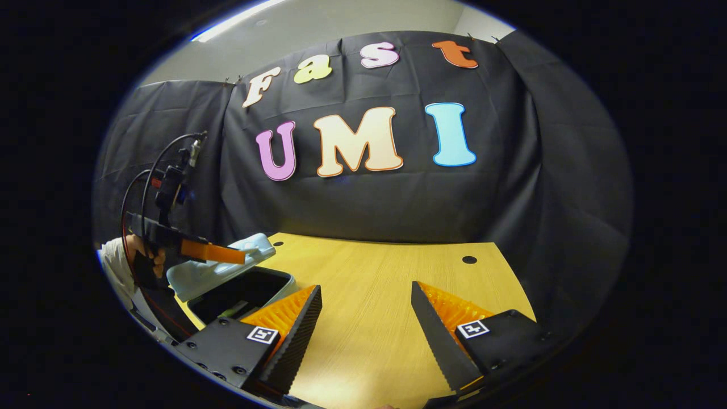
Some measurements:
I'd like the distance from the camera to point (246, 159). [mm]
883

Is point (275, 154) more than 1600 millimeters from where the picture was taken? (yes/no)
no

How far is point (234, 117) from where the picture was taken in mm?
866

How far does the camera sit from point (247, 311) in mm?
363

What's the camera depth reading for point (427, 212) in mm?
716

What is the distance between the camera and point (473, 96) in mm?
533

